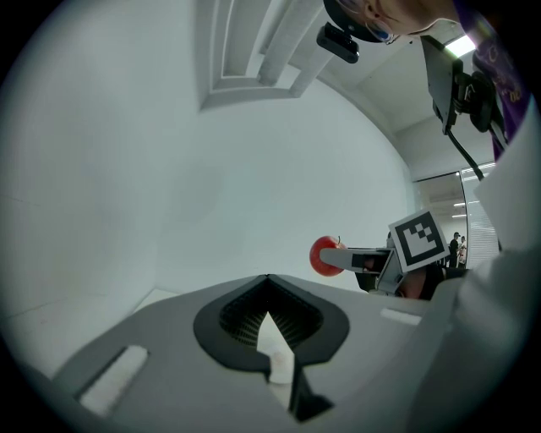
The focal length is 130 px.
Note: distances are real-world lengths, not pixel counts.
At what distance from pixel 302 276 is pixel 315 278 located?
0.294 ft

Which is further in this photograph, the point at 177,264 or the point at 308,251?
the point at 308,251

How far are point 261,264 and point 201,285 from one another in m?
0.26

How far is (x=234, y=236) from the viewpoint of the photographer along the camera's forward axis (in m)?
0.49

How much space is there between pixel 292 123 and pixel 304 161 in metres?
0.25

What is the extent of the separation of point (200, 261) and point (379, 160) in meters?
1.66

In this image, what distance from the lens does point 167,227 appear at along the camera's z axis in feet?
1.34

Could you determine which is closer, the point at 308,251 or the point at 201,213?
the point at 201,213

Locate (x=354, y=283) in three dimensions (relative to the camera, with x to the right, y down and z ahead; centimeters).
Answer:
(57.3, 46.7, 72.0)

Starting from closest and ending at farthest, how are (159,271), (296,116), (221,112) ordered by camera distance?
1. (159,271)
2. (221,112)
3. (296,116)

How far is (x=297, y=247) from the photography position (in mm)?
585

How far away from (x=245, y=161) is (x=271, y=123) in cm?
29.2

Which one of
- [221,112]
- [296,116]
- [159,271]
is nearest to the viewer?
[159,271]

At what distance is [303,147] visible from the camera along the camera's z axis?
64.8 centimetres

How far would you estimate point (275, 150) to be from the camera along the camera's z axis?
58.6cm

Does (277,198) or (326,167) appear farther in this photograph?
(326,167)

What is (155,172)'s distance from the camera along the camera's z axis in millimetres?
356

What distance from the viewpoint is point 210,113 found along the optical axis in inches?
19.18

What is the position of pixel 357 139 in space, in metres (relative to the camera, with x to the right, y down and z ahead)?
(0.755, -0.665, 0.881)

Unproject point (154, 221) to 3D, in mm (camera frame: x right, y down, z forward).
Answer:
(-426, 20, 371)

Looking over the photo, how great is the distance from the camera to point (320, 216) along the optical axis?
2.117 feet

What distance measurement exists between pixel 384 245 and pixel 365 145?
912 millimetres

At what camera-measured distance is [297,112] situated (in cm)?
66.9
